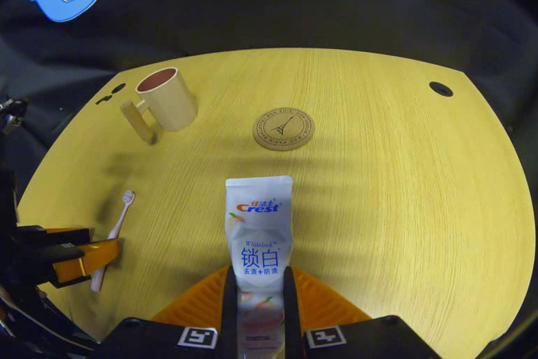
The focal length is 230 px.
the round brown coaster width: 8.9 cm
